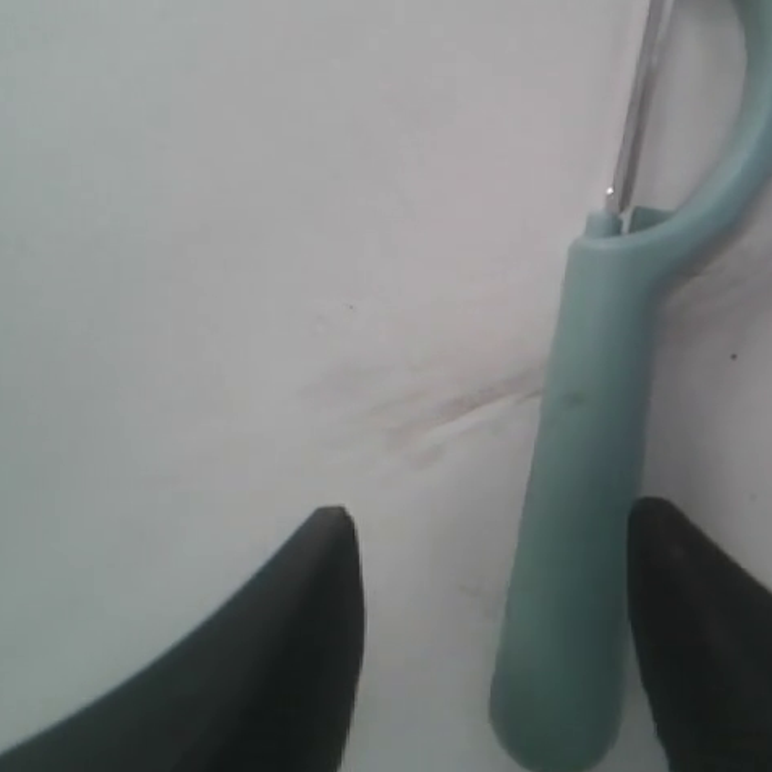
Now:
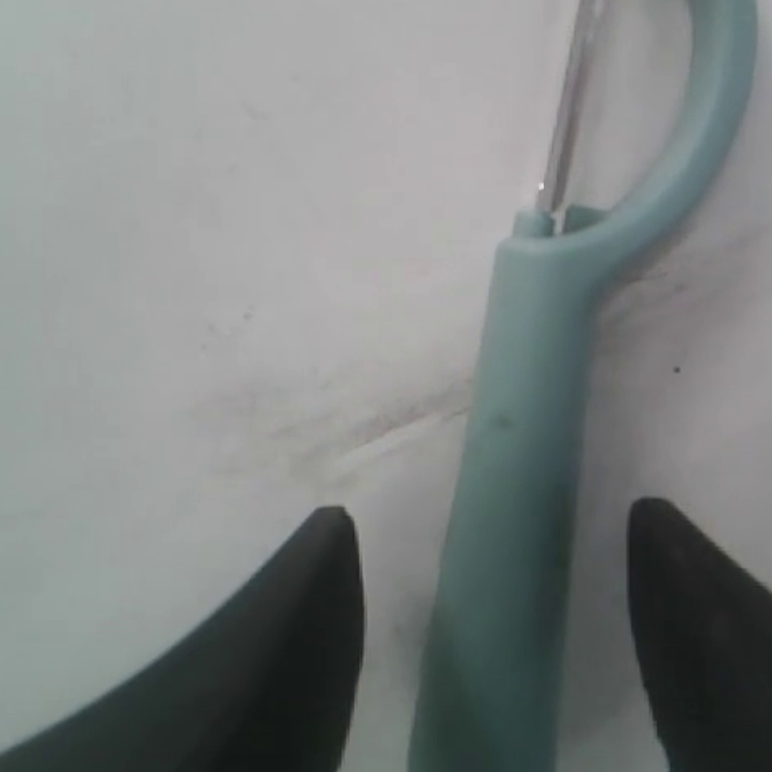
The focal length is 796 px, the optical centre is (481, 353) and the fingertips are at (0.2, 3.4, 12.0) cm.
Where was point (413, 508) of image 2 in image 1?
[493, 479]
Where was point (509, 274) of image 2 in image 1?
[580, 270]
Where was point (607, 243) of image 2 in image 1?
[670, 241]
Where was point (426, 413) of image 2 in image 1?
[505, 393]
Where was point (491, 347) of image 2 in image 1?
[564, 334]
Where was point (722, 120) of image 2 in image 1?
out of view
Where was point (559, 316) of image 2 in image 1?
[626, 306]
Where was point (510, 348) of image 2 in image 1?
[582, 335]
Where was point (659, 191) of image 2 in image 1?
[718, 192]
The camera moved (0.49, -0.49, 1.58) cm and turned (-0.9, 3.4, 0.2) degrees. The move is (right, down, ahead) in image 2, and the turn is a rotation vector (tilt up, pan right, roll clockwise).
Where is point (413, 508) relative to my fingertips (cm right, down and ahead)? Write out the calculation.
Match in image 1: (493, 479)
Lens distortion: small
With the camera's turn undone = (493, 479) rotated by (0.9, -3.4, -0.2) degrees = (446, 466)
Shift in y = 466 − 508 = -42 px
Pixels from centre = 466 − 353 = 113 px
Depth = (focal length × move down − pixels from centre × move ahead) ÷ shift = (796 × (-0.49) − 113 × 1.58) ÷ (-42) = (-390.04 − 178.54) ÷ (-42) = -568.58 ÷ (-42) = 13.5 cm
Right of the camera = (x − centre x) × depth ÷ focal length = (413 − 481) × 13.5 ÷ 796 = -1.2 cm
Down from the camera = (y − centre y) × depth ÷ focal length = (508 − 353) × 13.5 ÷ 796 = 2.6 cm
Offset = (right, down, depth) − fingertips = (-1.2, 2.6, 13.5) − (0.2, 3.4, 12.0) = (-1.4, -0.8, 1.5) cm
Is that point where the fingertips would close? no
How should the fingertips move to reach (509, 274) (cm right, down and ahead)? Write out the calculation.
Match in image 1: (580, 270)
Lens distortion: small
With the camera's turn undone = (580, 270) rotated by (0.9, -3.4, -0.2) degrees = (532, 258)
Shift in x = 532 − 509 = 23 px
Pixels from centre = 532 − 481 = 51 px
Depth = (focal length × move right − pixels from centre × move ahead) ÷ shift = (796 × 0.49 − 51 × 1.58) ÷ 23 = (390.04 − 80.58) ÷ 23 = 309.46 ÷ 23 = 13.5 cm
Right of the camera = (x − centre x) × depth ÷ focal length = (509 − 481) × 13.5 ÷ 796 = 0.5 cm
Down from the camera = (y − centre y) × depth ÷ focal length = (274 − 353) × 13.5 ÷ 796 = -1.3 cm
Offset = (right, down, depth) − fingertips = (0.5, -1.3, 13.5) − (0.2, 3.4, 12.0) = (0.3, -4.7, 1.5) cm
Is that point where the fingertips would close? no
